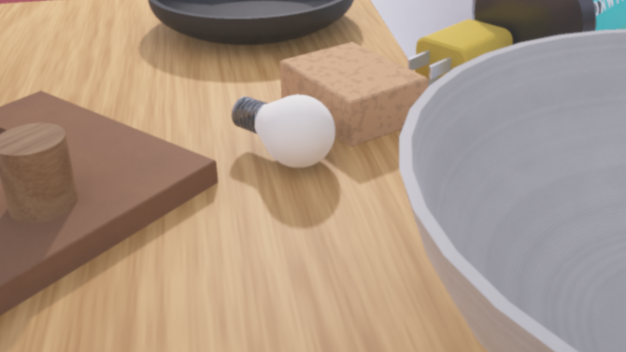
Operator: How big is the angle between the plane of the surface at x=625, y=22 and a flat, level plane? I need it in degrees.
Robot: 80
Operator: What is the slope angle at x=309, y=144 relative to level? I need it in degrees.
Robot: 84
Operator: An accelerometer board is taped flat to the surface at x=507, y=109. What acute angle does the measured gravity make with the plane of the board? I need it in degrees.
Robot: 26
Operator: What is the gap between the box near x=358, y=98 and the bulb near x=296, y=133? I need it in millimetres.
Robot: 10
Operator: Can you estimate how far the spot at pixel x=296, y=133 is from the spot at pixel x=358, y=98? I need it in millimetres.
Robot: 38
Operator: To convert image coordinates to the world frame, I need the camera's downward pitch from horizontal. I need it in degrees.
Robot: 31
